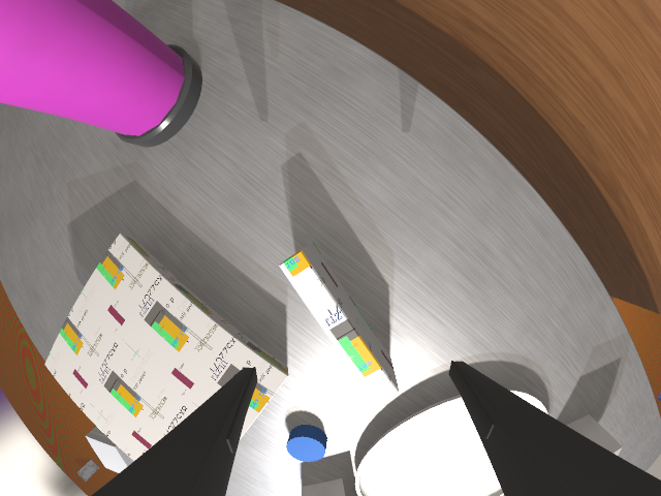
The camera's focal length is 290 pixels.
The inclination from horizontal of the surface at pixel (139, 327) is 23 degrees.
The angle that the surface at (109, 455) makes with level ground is 0 degrees.
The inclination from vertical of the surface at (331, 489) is 24 degrees.
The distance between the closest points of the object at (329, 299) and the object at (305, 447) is 7.7 centimeters.
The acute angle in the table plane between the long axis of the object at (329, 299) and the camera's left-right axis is 56 degrees.
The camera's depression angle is 82 degrees.
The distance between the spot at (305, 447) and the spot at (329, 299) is 14.8 centimeters.
